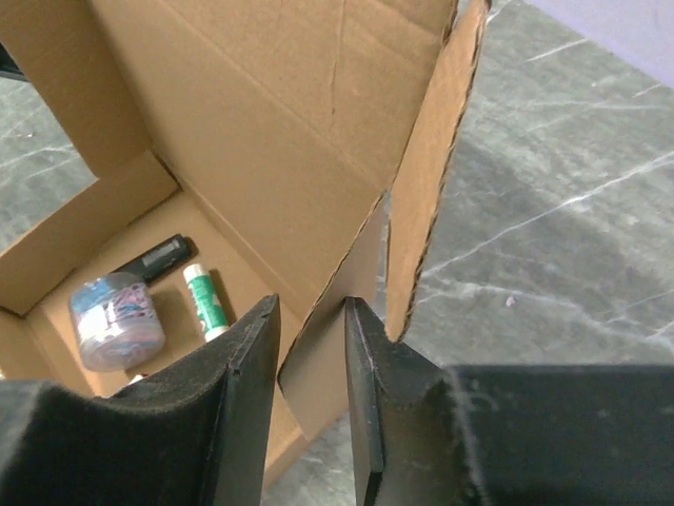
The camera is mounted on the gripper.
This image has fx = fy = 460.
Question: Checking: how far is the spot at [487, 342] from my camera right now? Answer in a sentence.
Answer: The spot at [487, 342] lies at roughly 342 mm from the camera.

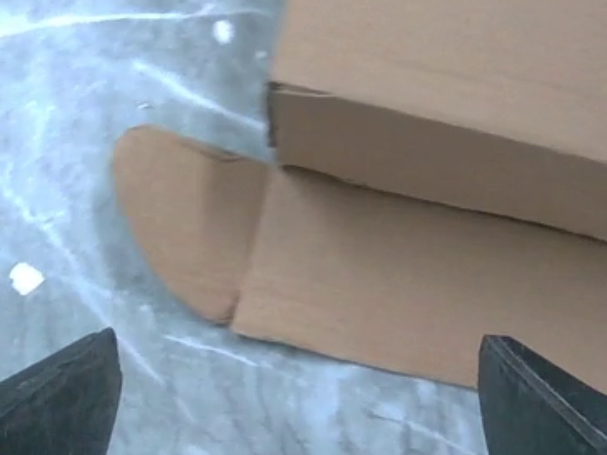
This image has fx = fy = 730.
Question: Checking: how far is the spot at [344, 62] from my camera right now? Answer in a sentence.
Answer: The spot at [344, 62] lies at roughly 186 mm from the camera.

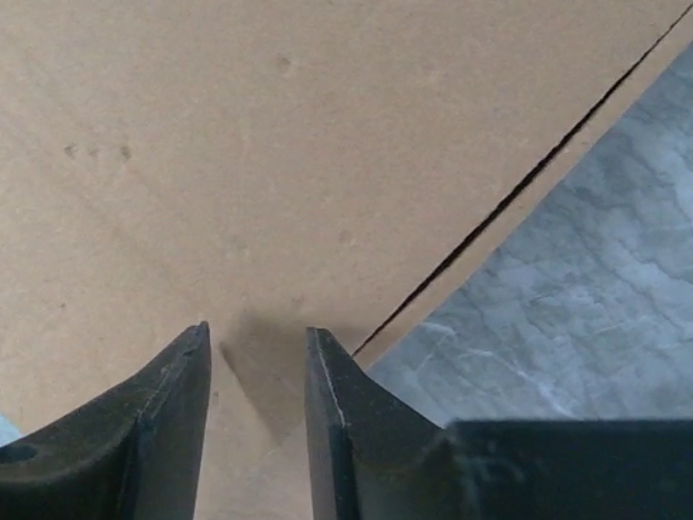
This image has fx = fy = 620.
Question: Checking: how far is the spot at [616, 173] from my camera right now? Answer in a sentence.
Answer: The spot at [616, 173] lies at roughly 203 mm from the camera.

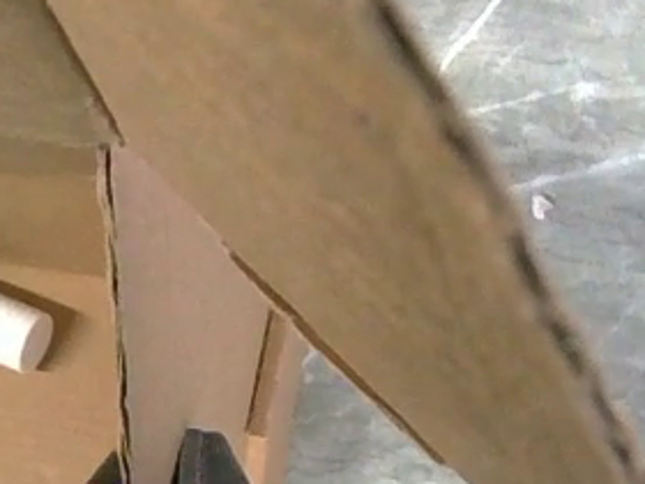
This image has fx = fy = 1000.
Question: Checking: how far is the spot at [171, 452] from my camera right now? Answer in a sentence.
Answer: The spot at [171, 452] lies at roughly 125 mm from the camera.

